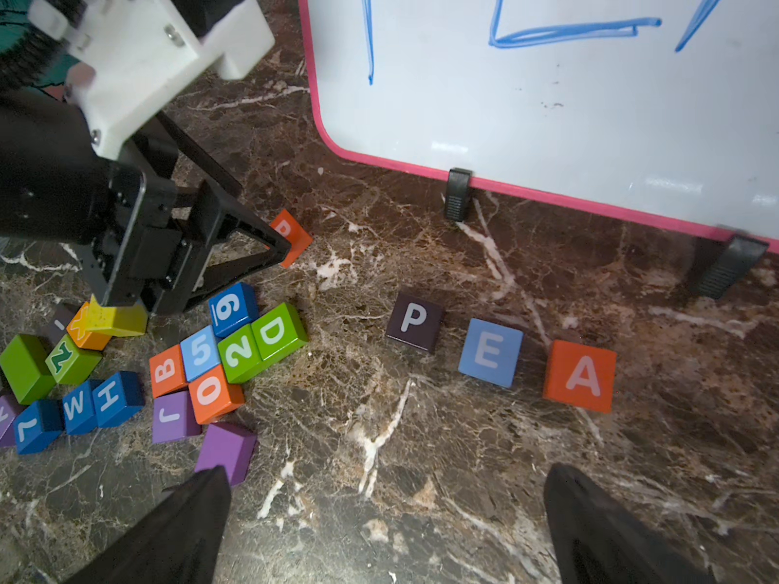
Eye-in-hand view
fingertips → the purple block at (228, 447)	163 mm
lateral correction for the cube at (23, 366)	left
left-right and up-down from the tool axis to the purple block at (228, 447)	102 mm to the left, 90 mm down
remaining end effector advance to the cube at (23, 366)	169 mm
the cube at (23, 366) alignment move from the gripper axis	318 mm to the left, 90 mm down
